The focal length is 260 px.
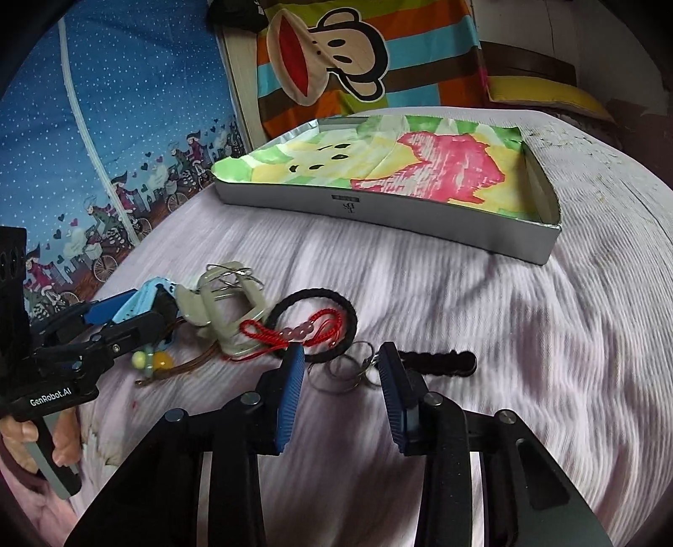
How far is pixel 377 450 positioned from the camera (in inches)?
3.81

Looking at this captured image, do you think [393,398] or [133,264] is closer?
[393,398]

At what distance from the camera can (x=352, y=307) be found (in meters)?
0.159

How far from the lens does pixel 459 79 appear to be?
89.9 centimetres

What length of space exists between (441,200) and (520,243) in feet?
0.299

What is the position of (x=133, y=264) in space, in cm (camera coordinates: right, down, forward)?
(-22.4, -2.2, 21.7)

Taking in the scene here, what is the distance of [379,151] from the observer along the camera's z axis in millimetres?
317

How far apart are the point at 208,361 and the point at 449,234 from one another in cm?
18.5

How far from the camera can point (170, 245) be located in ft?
0.756

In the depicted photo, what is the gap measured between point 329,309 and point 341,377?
0.047m

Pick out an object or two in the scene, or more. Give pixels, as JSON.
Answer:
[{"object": "key rings", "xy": [348, 370]}]

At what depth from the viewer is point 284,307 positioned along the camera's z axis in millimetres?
166

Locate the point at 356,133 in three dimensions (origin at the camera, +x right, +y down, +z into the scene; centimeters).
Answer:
(3.1, -24.4, 36.8)

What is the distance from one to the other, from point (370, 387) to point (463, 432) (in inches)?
2.66

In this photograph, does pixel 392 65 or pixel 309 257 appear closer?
pixel 309 257

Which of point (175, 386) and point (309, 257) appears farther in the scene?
point (309, 257)

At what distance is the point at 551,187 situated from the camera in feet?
0.531

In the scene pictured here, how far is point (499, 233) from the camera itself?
15.0cm
